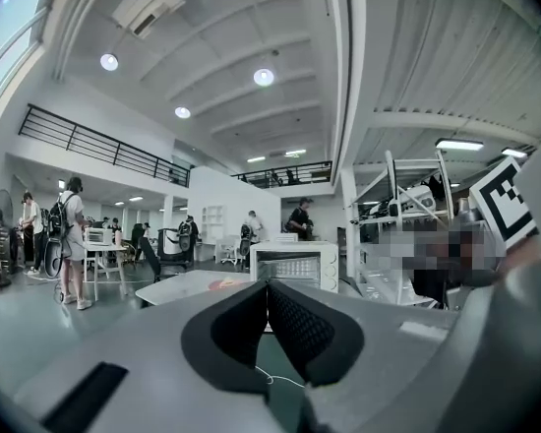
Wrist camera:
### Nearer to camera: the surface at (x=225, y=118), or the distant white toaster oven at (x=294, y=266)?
distant white toaster oven at (x=294, y=266)

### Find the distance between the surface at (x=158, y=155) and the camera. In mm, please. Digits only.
4140

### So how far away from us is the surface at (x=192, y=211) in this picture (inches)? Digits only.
197.9

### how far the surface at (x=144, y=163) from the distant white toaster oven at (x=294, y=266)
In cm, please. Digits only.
535.6

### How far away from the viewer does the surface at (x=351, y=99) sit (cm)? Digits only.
132.3

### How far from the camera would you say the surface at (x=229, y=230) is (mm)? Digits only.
4529

